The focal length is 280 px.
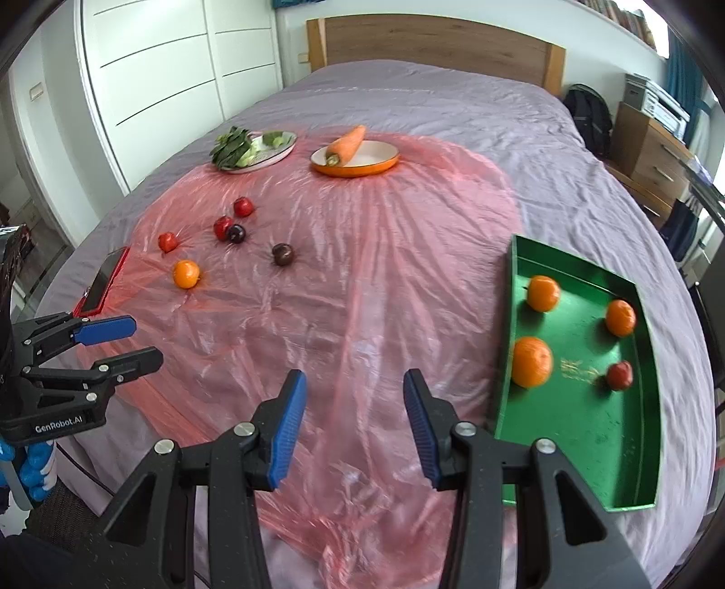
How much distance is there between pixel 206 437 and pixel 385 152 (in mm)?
542

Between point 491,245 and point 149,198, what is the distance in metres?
0.707

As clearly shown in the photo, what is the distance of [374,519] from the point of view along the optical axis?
0.505 ft

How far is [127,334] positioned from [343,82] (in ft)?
4.541

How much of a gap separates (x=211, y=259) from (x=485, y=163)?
0.478m

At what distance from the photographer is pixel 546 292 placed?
241 millimetres

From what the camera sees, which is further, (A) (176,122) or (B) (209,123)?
(B) (209,123)

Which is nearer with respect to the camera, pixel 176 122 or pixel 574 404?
pixel 574 404

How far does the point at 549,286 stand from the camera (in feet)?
0.791

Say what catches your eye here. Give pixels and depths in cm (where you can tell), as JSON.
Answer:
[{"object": "carrot", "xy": [347, 144], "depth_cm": 46.3}, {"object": "green tray", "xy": [635, 476]}]

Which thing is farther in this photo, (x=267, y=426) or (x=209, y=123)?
(x=209, y=123)

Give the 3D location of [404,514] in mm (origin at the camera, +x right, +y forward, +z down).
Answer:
(36, 155, 150)

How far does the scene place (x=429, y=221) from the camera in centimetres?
34.4

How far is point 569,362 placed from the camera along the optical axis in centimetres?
22.1

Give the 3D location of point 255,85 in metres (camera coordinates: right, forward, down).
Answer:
(-0.625, 1.268, -1.369)

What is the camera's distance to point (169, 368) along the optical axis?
0.242m

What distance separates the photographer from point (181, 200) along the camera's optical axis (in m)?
0.435

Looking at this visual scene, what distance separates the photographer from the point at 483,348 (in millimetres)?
238
